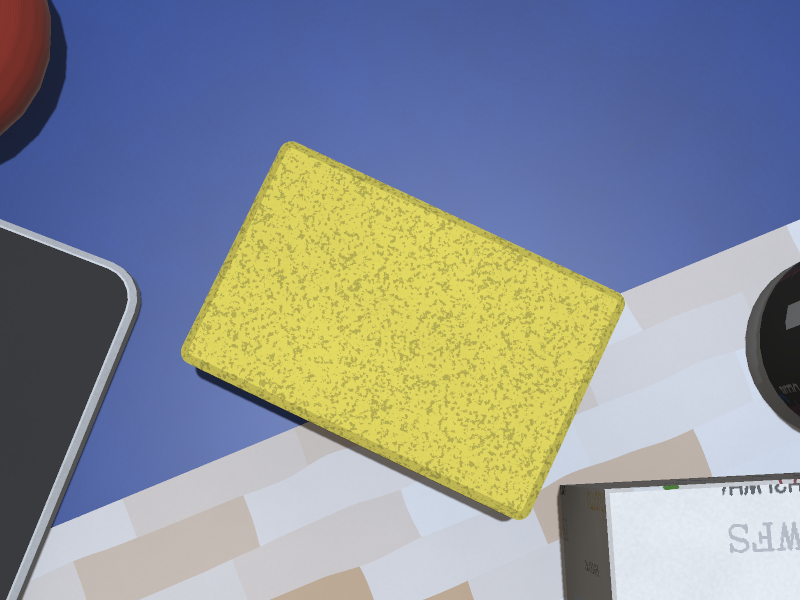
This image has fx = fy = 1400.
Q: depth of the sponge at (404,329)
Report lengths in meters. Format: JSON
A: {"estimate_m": 0.315}
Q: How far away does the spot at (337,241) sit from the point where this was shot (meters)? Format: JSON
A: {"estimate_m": 0.318}
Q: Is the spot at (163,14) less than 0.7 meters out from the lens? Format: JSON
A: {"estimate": true}
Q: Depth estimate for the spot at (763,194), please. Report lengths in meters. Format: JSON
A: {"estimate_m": 0.361}
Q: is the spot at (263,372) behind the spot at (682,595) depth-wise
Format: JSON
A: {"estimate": true}
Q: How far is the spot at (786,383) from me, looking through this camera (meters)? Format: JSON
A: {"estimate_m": 0.327}
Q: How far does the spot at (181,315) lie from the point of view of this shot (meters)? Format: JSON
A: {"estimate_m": 0.357}
